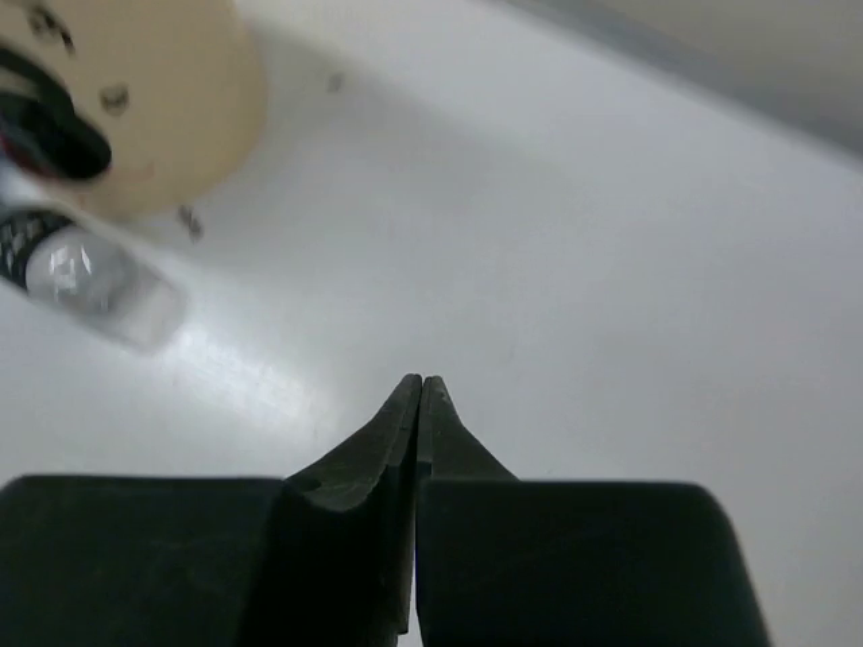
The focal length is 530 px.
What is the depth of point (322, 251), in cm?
39.8
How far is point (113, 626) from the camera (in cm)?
2.8
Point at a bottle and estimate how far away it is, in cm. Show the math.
Pixel: (70, 268)
Edges: (63, 310), (104, 238)
Apparent size = √((104 − 63)² + (310 − 238)²) = 83 px
Real size ≈ 5.1 cm
Depth = focal length × real size / apparent size = 530 × 5.1 / 83 = 32.6 cm
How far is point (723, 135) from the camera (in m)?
0.451
